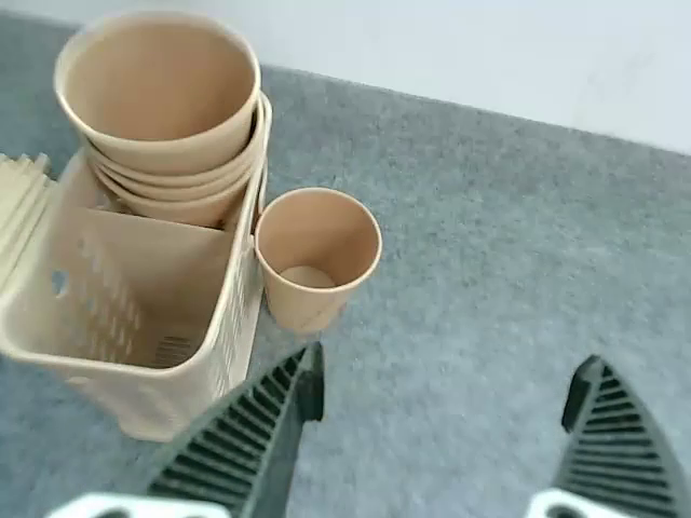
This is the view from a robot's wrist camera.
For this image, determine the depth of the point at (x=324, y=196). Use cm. About 31 cm.
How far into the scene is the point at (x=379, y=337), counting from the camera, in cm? About 35 cm.
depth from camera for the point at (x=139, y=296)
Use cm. About 30 cm.
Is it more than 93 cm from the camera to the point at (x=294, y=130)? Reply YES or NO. NO.
